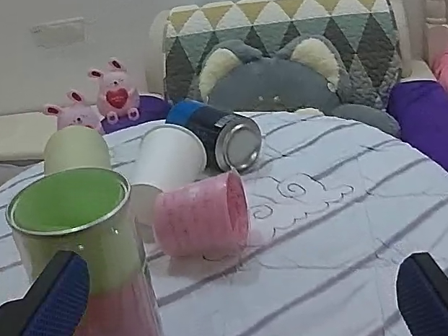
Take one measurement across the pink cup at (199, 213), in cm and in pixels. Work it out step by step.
Actual size: about 5.8 cm
Edges: (191, 184), (211, 254)
Apparent size = sqrt((211 - 191)^2 + (254 - 184)^2) = 73 px
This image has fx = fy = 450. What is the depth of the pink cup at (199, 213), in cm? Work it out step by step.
Depth = focal length * actual size / apparent size = 450 * 5.8 / 73 = 35.8 cm
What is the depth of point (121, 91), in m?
1.09
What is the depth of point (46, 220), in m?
0.21
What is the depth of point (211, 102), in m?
1.12
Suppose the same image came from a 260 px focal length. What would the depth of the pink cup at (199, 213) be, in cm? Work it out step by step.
Depth = focal length * actual size / apparent size = 260 * 5.8 / 73 = 20.7 cm
